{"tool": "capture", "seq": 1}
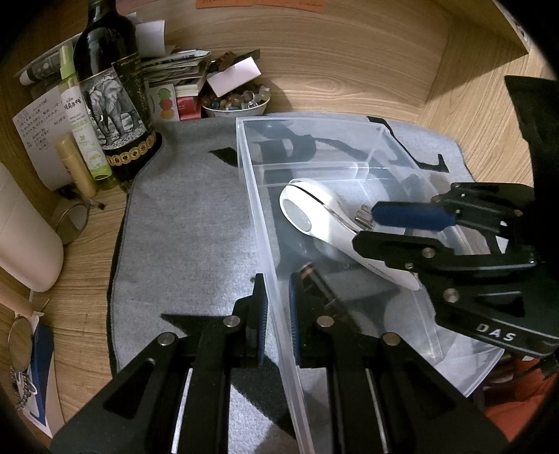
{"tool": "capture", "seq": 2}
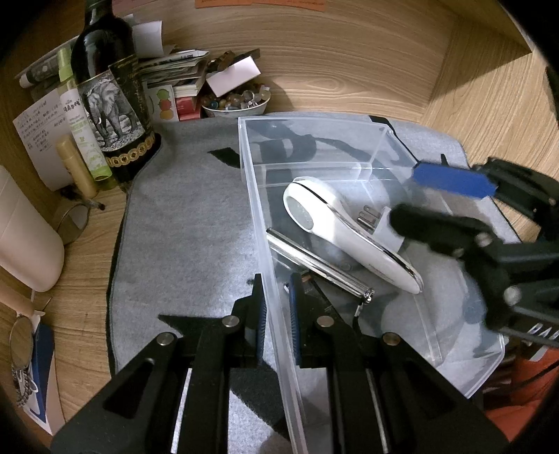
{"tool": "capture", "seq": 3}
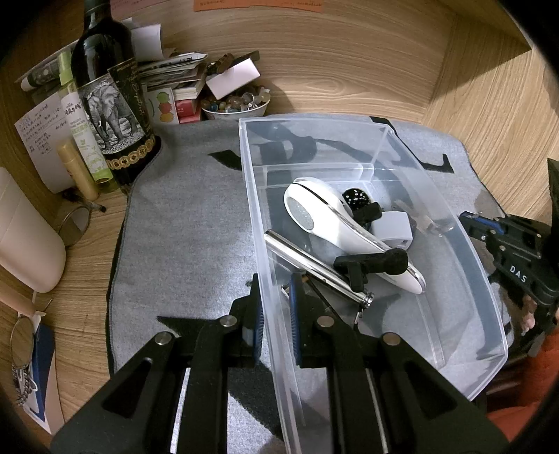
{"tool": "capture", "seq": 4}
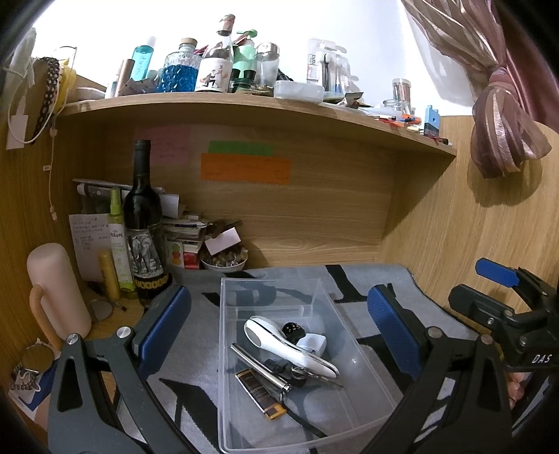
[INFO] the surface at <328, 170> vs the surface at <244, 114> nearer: surface at <244, 114>
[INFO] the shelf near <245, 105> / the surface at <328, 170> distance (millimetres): 318
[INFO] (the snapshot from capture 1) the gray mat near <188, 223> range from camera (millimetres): 193
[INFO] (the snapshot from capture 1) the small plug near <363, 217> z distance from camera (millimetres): 183
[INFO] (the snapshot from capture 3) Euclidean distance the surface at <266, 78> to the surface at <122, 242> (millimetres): 334
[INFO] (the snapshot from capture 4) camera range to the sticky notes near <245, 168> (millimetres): 470
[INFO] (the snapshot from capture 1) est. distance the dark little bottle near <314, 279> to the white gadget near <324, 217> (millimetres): 50
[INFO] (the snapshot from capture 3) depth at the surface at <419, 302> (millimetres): 162
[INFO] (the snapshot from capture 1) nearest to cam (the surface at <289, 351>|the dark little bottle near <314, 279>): surface at <289, 351>
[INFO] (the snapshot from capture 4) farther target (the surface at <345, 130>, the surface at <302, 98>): surface at <345, 130>
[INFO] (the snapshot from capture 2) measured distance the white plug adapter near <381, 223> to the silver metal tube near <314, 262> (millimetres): 67
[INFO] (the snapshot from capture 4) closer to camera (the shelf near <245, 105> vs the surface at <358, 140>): shelf near <245, 105>
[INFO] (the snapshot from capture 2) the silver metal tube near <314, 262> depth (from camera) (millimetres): 165
